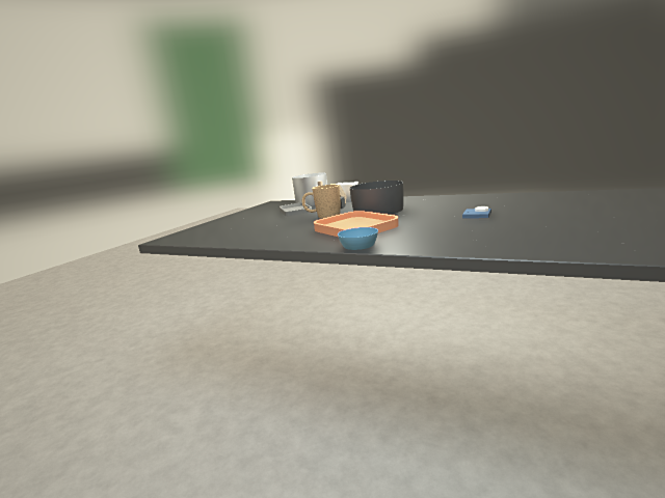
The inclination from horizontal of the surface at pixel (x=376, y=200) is 87 deg.
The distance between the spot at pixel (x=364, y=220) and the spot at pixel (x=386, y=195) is 12 cm.
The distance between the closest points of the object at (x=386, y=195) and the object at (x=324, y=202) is 3 cm.
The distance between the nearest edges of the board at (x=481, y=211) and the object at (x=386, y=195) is 22 cm.
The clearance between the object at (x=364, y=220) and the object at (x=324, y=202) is 8 cm.
